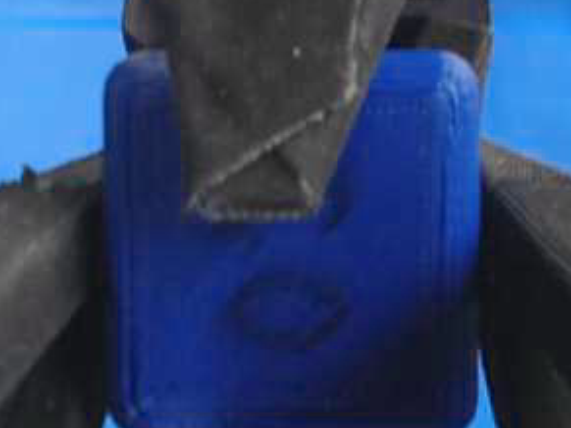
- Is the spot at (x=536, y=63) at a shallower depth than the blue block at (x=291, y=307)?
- No
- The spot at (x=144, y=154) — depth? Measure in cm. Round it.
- Roughly 13 centimetres
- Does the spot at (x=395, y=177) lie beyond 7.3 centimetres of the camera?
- Yes
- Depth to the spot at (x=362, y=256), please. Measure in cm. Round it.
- Roughly 14 centimetres
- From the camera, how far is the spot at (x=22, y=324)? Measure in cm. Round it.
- Roughly 11 centimetres
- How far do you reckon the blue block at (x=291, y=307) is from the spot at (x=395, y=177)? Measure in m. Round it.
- Roughly 0.02 metres
